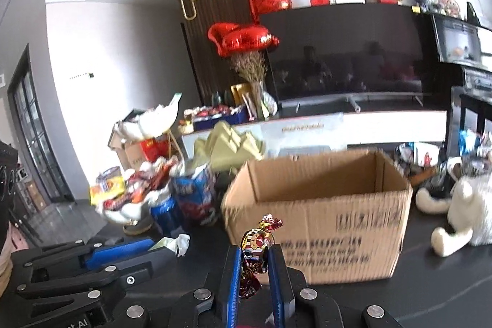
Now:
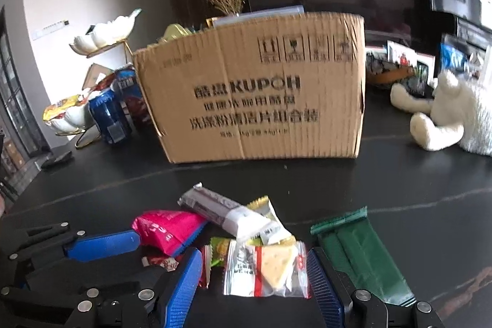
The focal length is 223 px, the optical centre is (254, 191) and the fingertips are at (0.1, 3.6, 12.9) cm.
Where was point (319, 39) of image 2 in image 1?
[379, 214]
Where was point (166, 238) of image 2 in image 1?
out of view
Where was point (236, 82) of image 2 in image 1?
[315, 241]
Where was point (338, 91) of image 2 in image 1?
[386, 243]
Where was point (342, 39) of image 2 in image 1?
[395, 211]
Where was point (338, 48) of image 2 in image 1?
[391, 218]
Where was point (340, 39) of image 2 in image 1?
[394, 211]
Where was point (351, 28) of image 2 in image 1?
[402, 203]
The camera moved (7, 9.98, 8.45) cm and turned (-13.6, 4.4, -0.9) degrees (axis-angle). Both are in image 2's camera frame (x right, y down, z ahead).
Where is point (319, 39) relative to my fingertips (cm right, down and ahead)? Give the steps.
In image 1: (379, 214)
Lens distortion: too large to triangulate
Depth by eye ≈ 14.8 cm
Right of the camera ≈ 5.4 cm
Down from the camera ≈ -12.6 cm
Offset = (right, down, depth) − fingertips = (5.4, -12.6, 14.8) − (0.1, 3.6, 12.9) = (5.3, -16.2, 1.9) cm
If I closed now, would that point be between the fingertips? no
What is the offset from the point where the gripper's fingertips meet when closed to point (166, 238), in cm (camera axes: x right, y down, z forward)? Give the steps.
In image 1: out of view, so can't triangulate
Depth by eye ≈ 16.6 cm
Right of the camera ≈ -7.1 cm
Down from the camera ≈ 3.8 cm
Offset = (right, down, depth) − fingertips = (-7.1, 3.8, 16.6) − (0.1, 3.6, 12.9) = (-7.2, 0.2, 3.7) cm
If I closed now, would that point be between the fingertips? no
